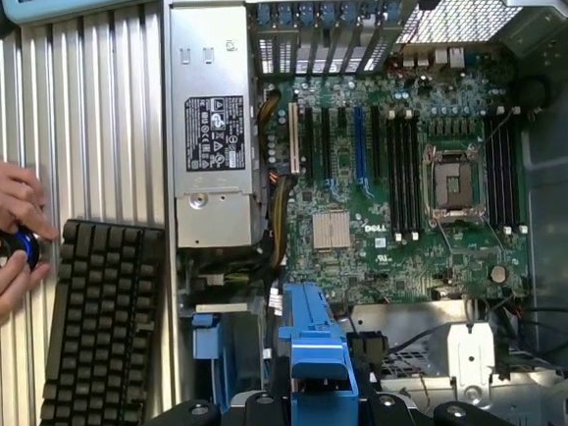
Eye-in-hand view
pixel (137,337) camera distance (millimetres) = 456
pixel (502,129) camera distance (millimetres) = 485
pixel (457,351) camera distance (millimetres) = 393
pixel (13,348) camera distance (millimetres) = 494
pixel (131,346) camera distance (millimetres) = 463
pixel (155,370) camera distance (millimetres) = 478
